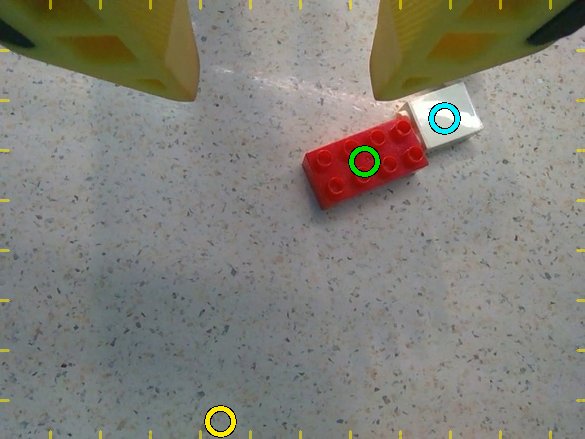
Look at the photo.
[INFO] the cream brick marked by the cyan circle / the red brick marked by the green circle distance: 5.7 cm
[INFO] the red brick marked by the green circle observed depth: 19.8 cm
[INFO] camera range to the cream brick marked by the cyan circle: 20.9 cm
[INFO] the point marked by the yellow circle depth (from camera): 19.2 cm
